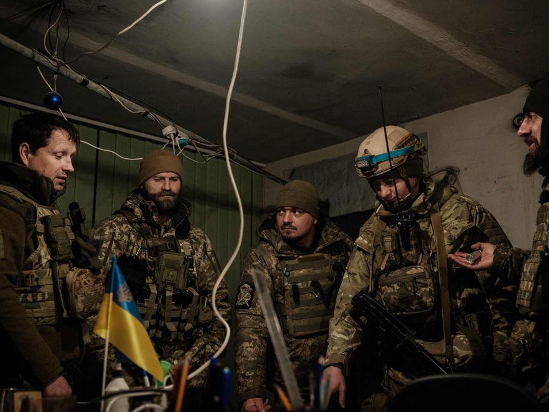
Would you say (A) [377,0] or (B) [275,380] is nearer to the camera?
(A) [377,0]

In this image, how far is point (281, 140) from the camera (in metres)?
5.54

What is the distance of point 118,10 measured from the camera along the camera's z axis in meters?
3.22

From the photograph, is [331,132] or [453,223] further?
[331,132]

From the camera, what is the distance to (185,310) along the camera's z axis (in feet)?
12.9

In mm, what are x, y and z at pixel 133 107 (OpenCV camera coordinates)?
(-1073, -755, 4121)

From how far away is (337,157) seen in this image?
5.57 meters

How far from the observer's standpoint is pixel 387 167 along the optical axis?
3.42 metres

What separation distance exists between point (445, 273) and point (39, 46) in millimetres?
3047

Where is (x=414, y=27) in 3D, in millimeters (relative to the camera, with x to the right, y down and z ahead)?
(893, -1135, 3395)

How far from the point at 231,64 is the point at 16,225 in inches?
75.1

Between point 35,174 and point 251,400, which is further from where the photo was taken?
point 251,400

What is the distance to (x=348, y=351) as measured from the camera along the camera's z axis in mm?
3284

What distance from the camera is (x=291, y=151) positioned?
5.89 metres

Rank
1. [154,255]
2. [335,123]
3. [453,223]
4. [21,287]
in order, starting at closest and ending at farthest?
[21,287]
[453,223]
[154,255]
[335,123]

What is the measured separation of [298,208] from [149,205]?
1168 millimetres

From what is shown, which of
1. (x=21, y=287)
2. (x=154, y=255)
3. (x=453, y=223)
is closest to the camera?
(x=21, y=287)

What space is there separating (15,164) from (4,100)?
75.0 inches

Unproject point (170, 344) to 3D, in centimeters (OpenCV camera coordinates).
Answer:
(-74, 100, 390)

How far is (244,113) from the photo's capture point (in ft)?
15.8

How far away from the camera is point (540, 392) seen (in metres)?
2.33

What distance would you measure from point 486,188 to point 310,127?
1704mm

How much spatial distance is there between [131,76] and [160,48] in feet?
1.76
